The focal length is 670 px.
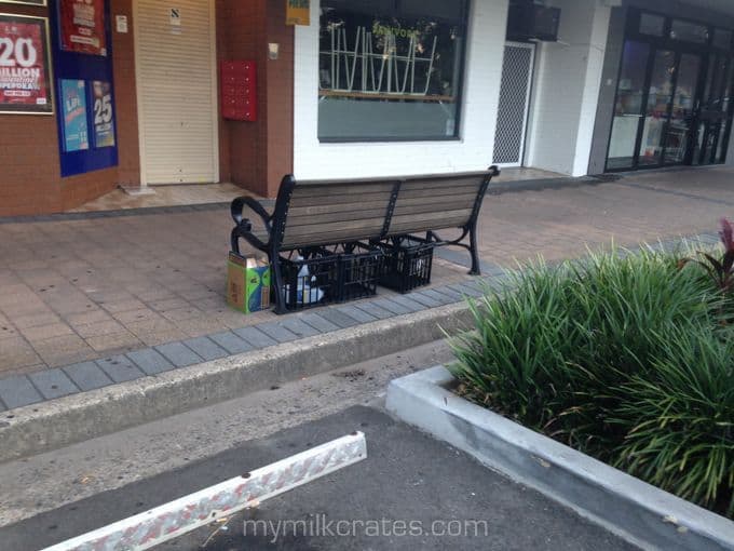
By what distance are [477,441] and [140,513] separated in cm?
162

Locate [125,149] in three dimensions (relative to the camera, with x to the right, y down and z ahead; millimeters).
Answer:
(-3310, -1725, 9148)

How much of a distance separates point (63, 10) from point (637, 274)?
6691 millimetres

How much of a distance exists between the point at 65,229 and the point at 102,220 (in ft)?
1.74

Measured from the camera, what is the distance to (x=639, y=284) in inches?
151

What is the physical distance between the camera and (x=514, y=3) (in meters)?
12.4

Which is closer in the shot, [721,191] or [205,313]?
[205,313]

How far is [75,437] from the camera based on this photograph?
11.3ft

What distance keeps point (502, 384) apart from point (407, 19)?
8235 millimetres

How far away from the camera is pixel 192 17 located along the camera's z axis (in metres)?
9.39

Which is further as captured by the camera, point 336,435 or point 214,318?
point 214,318

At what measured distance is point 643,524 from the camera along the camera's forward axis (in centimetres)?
272

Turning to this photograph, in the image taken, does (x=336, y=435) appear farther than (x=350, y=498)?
Yes

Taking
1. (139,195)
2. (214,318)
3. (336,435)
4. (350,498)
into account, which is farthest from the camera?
(139,195)

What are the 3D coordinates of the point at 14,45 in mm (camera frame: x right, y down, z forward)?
(-3631, -2364, 6871)

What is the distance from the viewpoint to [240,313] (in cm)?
484

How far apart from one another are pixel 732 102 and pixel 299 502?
18290 mm

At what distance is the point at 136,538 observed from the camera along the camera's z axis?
2588 millimetres

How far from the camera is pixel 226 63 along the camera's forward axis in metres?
9.57

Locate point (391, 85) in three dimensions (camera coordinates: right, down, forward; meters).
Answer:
(0.39, -3.01, 10.60)

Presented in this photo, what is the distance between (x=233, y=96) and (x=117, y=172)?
195cm

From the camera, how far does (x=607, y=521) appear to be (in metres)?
2.86

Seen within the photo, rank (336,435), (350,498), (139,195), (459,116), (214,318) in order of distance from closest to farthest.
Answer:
(350,498), (336,435), (214,318), (139,195), (459,116)
